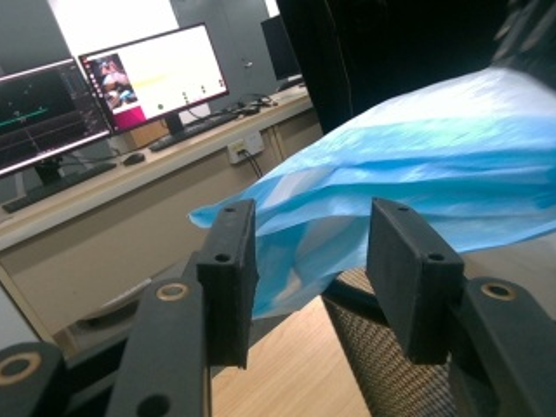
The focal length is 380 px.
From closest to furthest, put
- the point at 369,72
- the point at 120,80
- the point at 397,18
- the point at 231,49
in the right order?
1. the point at 397,18
2. the point at 369,72
3. the point at 120,80
4. the point at 231,49

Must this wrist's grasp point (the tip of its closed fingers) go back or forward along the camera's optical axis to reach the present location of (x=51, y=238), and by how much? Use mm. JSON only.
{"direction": "forward", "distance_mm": 1146}

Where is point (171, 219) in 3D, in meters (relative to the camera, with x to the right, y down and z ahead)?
(-0.426, 0.045, 1.500)

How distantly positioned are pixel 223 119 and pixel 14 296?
1.081 metres

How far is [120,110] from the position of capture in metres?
1.655

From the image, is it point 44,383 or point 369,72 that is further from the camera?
point 369,72

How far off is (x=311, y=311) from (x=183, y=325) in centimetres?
52.1

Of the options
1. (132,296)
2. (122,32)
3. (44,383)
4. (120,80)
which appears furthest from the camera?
(122,32)

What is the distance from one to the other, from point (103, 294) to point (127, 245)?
19.9 cm

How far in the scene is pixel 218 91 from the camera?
1.876 m

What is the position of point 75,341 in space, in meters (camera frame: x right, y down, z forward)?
(-0.971, 0.637, 1.790)

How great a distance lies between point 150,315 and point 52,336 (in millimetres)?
1538

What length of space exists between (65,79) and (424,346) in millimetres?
1806

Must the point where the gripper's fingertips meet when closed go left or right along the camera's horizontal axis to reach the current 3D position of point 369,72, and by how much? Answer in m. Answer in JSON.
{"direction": "right", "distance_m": 0.337}

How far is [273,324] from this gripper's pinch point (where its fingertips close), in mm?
1446

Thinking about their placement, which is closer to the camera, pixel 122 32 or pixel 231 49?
pixel 122 32

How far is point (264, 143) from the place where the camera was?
1.685m

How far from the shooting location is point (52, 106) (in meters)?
1.528

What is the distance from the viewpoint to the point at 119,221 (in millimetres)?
1384

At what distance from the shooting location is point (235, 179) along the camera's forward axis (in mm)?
1641

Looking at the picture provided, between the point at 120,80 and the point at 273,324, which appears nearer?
the point at 273,324

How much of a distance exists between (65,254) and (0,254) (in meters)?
0.182

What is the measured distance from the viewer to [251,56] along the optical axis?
14.309 feet

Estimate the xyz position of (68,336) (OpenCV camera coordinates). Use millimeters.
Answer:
(-965, 588, 1719)

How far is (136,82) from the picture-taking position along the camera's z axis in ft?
5.463

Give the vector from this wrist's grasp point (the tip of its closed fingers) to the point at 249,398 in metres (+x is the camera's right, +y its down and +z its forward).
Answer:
(-0.043, 0.220, 0.336)

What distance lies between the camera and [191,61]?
1.776m
